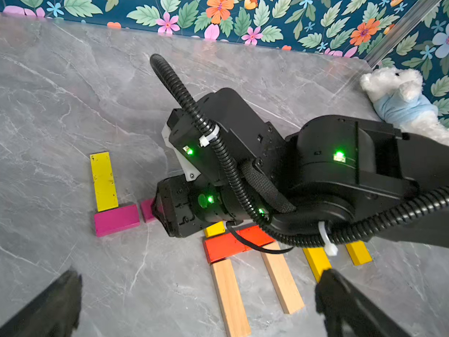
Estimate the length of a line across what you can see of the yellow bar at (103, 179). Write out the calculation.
Real span: about 8.6 cm
Endpoints: (99, 153), (108, 209)
Span in the image = sqrt((108 - 99)^2 + (209 - 153)^2) = 57 px
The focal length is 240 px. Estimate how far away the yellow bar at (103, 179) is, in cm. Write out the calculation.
Depth = focal length * real span / span in the image = 240 * 8.6 / 57 = 36.2 cm
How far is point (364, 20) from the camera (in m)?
0.71
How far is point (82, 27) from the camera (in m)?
0.55
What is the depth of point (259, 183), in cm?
17.4
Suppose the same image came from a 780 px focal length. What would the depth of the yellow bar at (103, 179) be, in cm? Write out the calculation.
Depth = focal length * real span / span in the image = 780 * 8.6 / 57 = 117.7 cm
